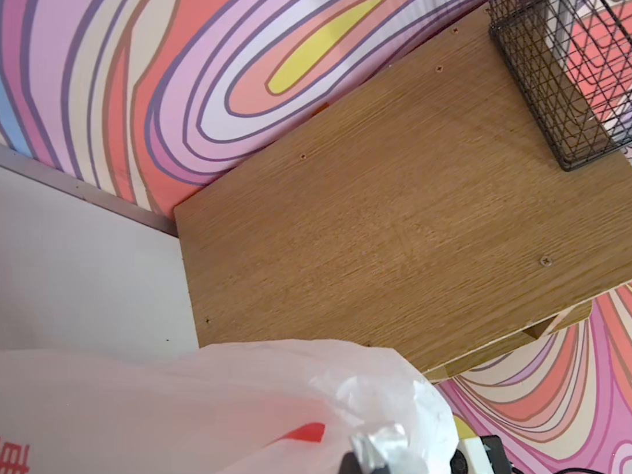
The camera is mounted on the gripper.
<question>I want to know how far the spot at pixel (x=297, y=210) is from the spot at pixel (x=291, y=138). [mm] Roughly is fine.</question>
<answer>77 millimeters</answer>
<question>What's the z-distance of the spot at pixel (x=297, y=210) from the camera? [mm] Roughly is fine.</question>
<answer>391 millimeters</answer>
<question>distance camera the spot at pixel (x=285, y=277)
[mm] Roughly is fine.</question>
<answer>376 millimeters</answer>
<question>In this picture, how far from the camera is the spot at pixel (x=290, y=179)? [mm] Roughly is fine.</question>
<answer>406 millimeters</answer>
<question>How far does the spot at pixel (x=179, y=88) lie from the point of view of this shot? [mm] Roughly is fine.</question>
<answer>361 millimeters</answer>
